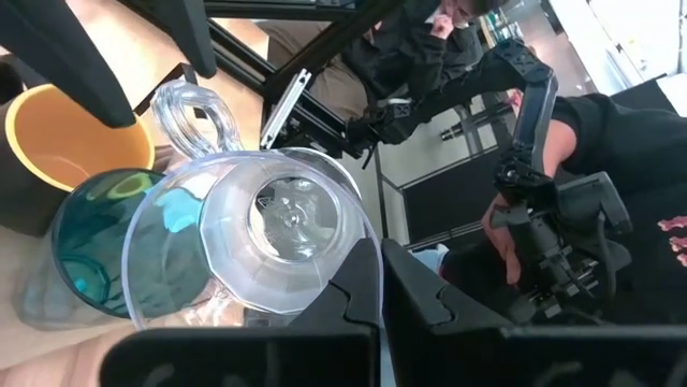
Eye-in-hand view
The mustard mug seen at column 64, row 133 — depth? Reply in plain English.
Answer:
Its depth is about 0.275 m.
Can you tell how far point column 306, row 113 is from the camera? Reply in plain English.
Answer:
About 0.719 m.
Find out if point column 601, row 82 is farther than 6 m from the camera
(Y/N)
Answer:
N.
Which is nearer to us in this shot, point column 453, row 31 or point column 92, row 272? Reply in plain English.
Answer:
Point column 92, row 272 is closer.
What distance is there between point column 541, row 252 and the mustard mug seen at column 64, row 133? Reply in plain English.
Answer:
It's about 0.536 m.
What's the length of the vector from point column 482, row 113 to point column 453, row 31? Reply in plain English.
Answer:
About 2.929 m.
